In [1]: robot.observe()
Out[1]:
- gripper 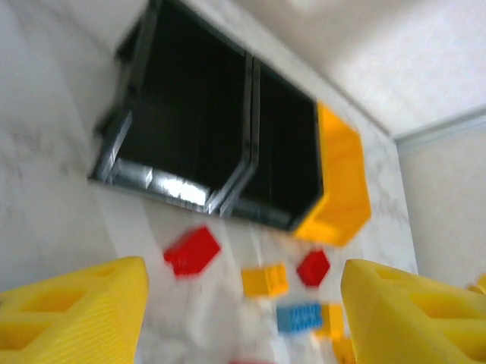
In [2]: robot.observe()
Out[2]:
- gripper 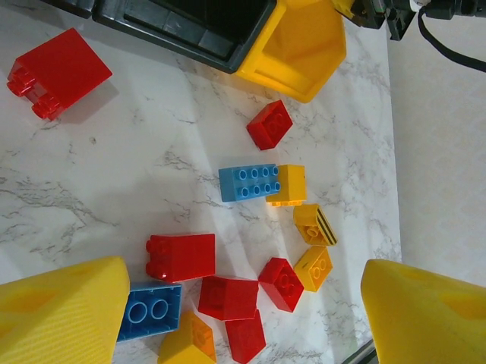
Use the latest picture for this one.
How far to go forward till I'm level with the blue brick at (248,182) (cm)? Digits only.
17.5
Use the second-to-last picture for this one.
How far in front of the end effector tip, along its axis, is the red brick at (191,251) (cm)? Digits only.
13.1
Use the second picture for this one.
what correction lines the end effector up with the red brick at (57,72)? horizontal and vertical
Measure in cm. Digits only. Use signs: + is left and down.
(10.4, -4.5)
